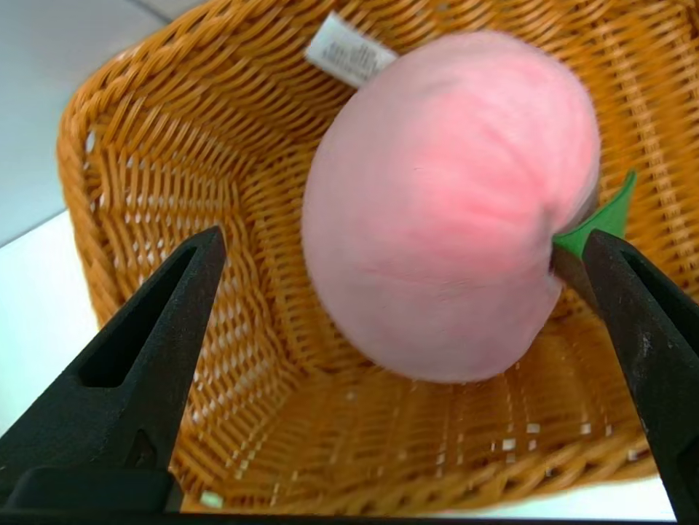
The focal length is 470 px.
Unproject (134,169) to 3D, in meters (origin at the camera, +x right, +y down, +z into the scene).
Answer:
(-0.101, -0.044, 0.223)

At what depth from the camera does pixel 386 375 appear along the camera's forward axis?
9.14 inches

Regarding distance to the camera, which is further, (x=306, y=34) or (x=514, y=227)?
(x=306, y=34)

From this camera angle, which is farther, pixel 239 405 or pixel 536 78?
pixel 239 405

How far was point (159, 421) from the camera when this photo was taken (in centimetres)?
8.0

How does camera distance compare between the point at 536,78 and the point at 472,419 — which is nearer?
the point at 536,78

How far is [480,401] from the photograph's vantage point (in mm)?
187

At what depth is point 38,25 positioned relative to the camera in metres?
0.173

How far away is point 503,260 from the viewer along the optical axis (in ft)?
0.490

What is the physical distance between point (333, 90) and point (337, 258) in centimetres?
10.6

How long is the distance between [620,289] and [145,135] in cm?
20.9

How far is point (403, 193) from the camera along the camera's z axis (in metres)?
0.147

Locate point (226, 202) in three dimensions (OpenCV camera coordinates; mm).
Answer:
(-68, -33, 264)

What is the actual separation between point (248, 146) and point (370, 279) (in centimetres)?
13.4

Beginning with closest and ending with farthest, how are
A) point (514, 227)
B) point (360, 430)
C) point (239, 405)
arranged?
1. point (514, 227)
2. point (360, 430)
3. point (239, 405)

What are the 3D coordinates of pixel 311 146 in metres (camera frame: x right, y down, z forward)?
(-0.021, -0.064, 0.260)

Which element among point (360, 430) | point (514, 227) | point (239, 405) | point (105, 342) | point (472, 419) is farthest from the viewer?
point (239, 405)

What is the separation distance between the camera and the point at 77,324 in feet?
1.085

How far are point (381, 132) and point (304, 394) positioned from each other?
0.148 metres

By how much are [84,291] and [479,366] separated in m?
0.281

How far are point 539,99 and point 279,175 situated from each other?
0.507 feet

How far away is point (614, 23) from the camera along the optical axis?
20.5 centimetres

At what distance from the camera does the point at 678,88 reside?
19.8 cm
